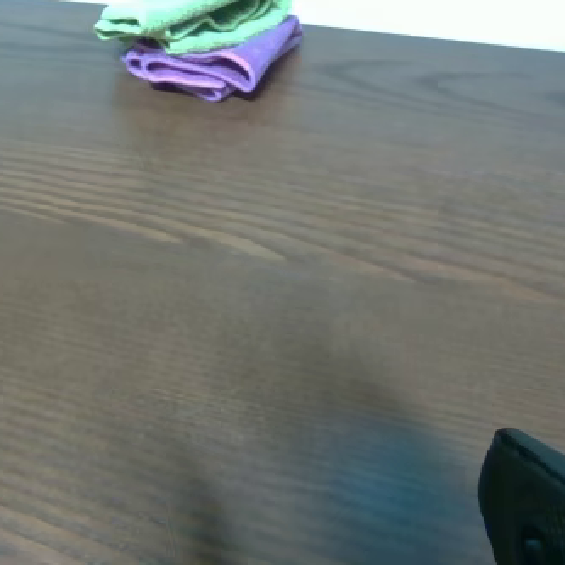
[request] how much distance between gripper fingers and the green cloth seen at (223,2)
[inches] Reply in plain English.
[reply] Straight-line range from the fingertips to the green cloth seen at (223,2): 16.5 in.
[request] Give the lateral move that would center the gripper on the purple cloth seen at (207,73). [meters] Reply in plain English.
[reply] Lining my fingers up with the purple cloth seen at (207,73) takes a sideways move of 0.014 m to the left.
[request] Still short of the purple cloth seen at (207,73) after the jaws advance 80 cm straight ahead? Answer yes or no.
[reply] no
